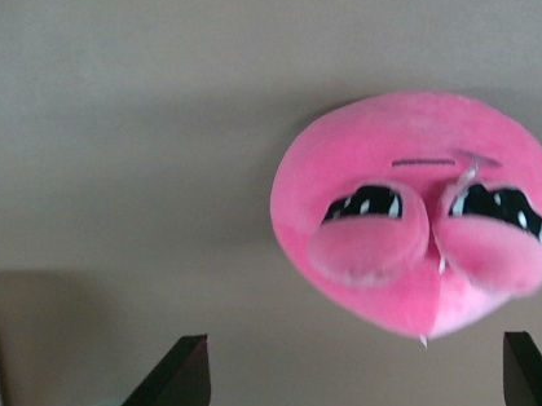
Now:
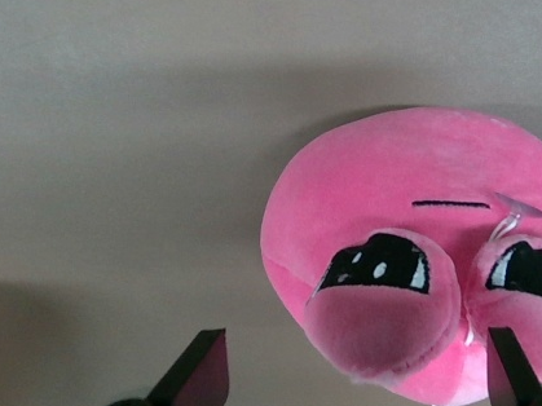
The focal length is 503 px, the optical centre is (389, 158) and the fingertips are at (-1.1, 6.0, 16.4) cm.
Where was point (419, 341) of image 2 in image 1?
[395, 251]
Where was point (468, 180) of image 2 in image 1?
[437, 143]
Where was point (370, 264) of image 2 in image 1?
[357, 203]
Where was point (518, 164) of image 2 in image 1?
[479, 130]
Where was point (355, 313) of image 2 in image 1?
[345, 235]
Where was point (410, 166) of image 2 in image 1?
[390, 135]
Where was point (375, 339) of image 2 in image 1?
[361, 250]
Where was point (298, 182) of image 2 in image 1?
[298, 157]
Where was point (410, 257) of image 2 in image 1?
[388, 196]
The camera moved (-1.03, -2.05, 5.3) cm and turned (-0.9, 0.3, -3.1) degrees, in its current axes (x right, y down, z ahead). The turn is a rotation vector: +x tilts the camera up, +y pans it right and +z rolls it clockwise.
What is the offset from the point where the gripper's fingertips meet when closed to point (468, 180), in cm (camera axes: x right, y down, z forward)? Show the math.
In image 1: (437, 143)
Lens distortion: small
Corrected for the turn = (437, 143) rotated by (0.9, -0.3, 3.1) degrees = (435, 138)
Shift in y = 138 - 180 = -42 px
Pixels from centre = 138 - 158 = -20 px
Depth = (focal length * move down - pixels from centre * move ahead) / shift = (503 * (-2.05) - (-20) * 5.3) / (-42) = (-1031.15 - (-106)) / (-42) = -925.15 / (-42) = 22.0 cm
Right of the camera = (x - centre x) * depth / focal length = (468 - 389) * 22.0 / 503 = 3.5 cm
Down from the camera = (y - centre y) * depth / focal length = (180 - 158) * 22.0 / 503 = 1.0 cm
From the fingertips = (right, down, depth) - fingertips = (3.5, 1.0, 22.0) - (-1.1, 6.0, 16.4) = (4.6, -5.0, 5.6) cm
If I closed now, would that point be between the fingertips? no
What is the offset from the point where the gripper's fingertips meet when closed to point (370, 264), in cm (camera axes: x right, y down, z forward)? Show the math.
In image 1: (357, 203)
Lens distortion: small
Corrected for the turn = (357, 203) rotated by (0.9, -0.3, 3.1) degrees = (352, 193)
Shift in y = 193 - 264 = -71 px
Pixels from centre = 193 - 158 = 35 px
Depth = (focal length * move down - pixels from centre * move ahead) / shift = (503 * (-2.05) - 35 * 5.3) / (-71) = (-1031.15 - 185.5) / (-71) = -1216.65 / (-71) = 17.1 cm
Right of the camera = (x - centre x) * depth / focal length = (370 - 389) * 17.1 / 503 = -0.6 cm
Down from the camera = (y - centre y) * depth / focal length = (264 - 158) * 17.1 / 503 = 3.6 cm
From the fingertips = (right, down, depth) - fingertips = (-0.6, 3.6, 17.1) - (-1.1, 6.0, 16.4) = (0.5, -2.4, 0.7) cm
If I closed now, would that point be between the fingertips? no
